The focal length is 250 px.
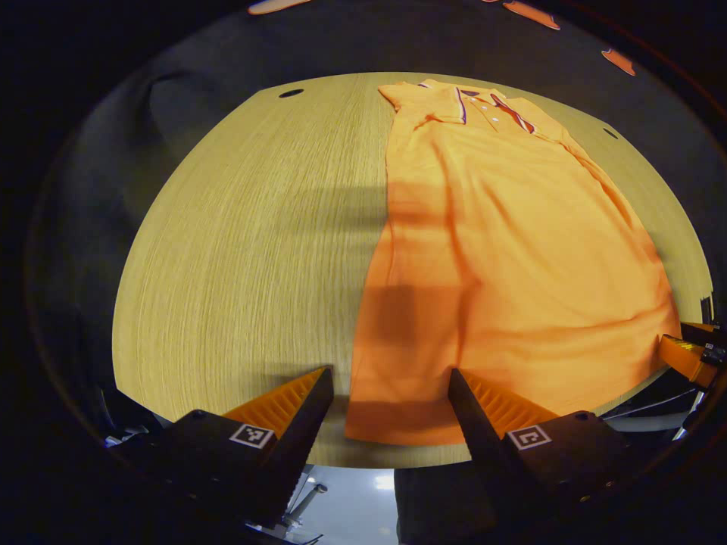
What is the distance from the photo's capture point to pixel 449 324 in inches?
5.84

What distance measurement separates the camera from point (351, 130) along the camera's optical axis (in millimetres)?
258

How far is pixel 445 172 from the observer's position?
204 millimetres

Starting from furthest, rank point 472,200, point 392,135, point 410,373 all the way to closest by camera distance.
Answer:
point 392,135
point 472,200
point 410,373

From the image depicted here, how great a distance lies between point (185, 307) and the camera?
0.588 ft

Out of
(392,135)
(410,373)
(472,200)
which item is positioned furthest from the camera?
(392,135)

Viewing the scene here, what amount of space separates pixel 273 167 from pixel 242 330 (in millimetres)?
200

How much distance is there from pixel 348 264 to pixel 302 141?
0.21m

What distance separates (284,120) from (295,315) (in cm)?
34.6

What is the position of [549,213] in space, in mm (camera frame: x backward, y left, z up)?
(-172, -172, 65)

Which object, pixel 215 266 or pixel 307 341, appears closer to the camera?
pixel 307 341

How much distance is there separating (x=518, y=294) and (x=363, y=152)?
218 mm

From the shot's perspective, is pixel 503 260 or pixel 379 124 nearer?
pixel 503 260

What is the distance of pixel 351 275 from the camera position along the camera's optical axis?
0.576 ft

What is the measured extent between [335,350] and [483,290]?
11.3cm

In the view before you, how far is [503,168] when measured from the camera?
0.661 ft

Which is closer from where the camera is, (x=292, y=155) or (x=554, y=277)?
(x=554, y=277)

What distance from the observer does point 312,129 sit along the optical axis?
0.27 metres

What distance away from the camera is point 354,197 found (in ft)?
0.67

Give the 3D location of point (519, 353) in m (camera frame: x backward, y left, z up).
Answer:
(-0.130, -0.104, -0.062)

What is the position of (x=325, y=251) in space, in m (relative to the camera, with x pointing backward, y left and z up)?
(-0.186, 0.030, 0.018)

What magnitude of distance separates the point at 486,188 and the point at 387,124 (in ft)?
0.55

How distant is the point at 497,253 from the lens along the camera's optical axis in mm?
163
